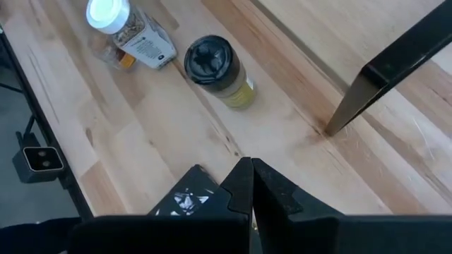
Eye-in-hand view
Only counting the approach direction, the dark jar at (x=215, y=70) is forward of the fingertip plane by four inches.
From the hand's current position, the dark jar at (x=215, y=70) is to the left.
